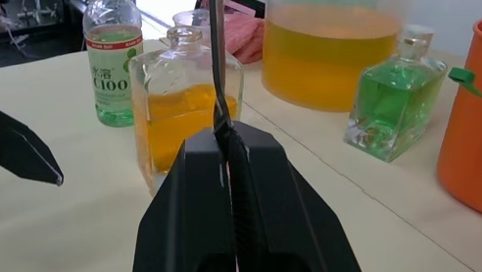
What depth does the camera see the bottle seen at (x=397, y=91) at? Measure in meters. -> roughly 0.370 meters
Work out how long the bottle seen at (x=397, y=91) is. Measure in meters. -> roughly 0.139 meters
